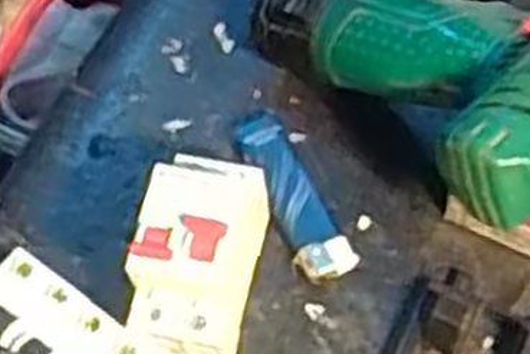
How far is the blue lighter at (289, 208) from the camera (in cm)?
49.0
